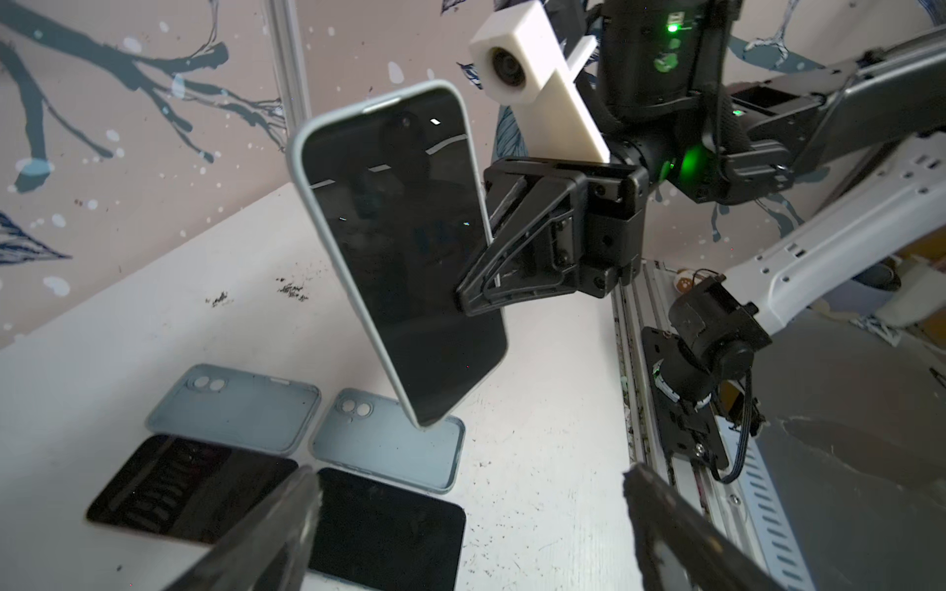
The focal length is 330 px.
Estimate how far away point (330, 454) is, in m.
0.332
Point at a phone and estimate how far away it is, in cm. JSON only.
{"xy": [404, 255], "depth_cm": 14.1}
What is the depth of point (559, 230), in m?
0.182
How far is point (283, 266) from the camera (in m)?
0.531
